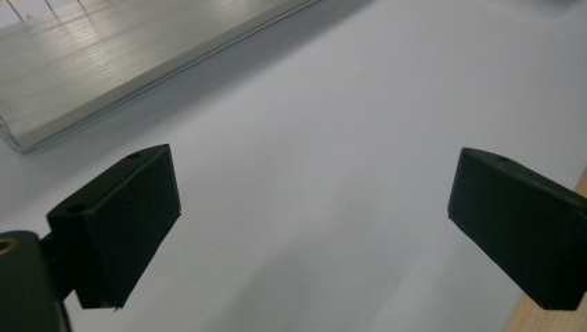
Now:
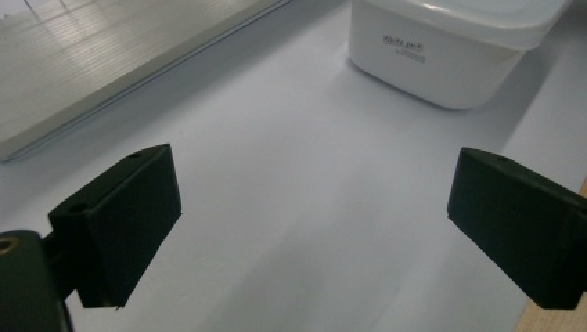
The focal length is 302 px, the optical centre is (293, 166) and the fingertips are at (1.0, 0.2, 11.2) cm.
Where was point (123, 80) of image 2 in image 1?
[141, 79]
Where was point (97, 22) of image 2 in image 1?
[115, 25]
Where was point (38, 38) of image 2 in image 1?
[58, 38]
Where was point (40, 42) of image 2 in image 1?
[61, 41]
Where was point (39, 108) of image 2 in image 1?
[59, 103]
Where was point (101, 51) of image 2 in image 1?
[120, 51]
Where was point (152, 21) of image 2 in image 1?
[169, 25]
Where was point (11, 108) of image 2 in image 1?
[33, 102]
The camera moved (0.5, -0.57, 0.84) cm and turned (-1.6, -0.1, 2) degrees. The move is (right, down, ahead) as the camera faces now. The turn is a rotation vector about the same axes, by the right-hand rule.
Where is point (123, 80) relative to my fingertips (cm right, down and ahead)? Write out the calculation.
Match in image 1: (141, 79)
Lens distortion: small
Without the rotation = (141, 79) rotated by (1.6, 0.1, -2) degrees = (137, 75)
Disparity in x = 137 − 123 = 14 px
Pixels from centre = 137 − 293 = -156 px
Depth = (focal length × move right − pixels from centre × move ahead) / disparity = (302 × 0.5 − (-156) × 0.84) / 14 = (151 − (-131.04)) / 14 = 282.04 / 14 = 20.1 cm
Right of the camera = (x − centre x) × depth / focal length = (123 − 293) × 20.1 / 302 = -11.3 cm
Down from the camera = (y − centre y) × depth / focal length = (80 − 166) × 20.1 / 302 = -5.7 cm
From the fingertips = (right, down, depth) − fingertips = (-11.3, -5.7, 20.1) − (1.0, 0.2, 11.2) = (-12.3, -5.9, 8.9) cm
Between the fingers? no
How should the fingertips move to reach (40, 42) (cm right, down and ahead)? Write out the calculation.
Match in image 1: (61, 41)
Lens distortion: small
Without the rotation = (61, 41) rotated by (1.6, 0.1, -2) degrees = (55, 39)
Disparity in x = 55 − 40 = 15 px
Pixels from centre = 55 − 293 = -238 px
Depth = (focal length × move right − pixels from centre × move ahead) / disparity = (302 × 0.5 − (-238) × 0.84) / 15 = (151 − (-199.92)) / 15 = 350.92 / 15 = 23.4 cm
Right of the camera ≈ -19.8 cm
Down from the camera ≈ -9.7 cm
From the fingertips = (right, down, depth) − fingertips = (-19.8, -9.7, 23.4) − (1.0, 0.2, 11.2) = (-20.8, -9.9, 12.2) cm
Between the fingers? no
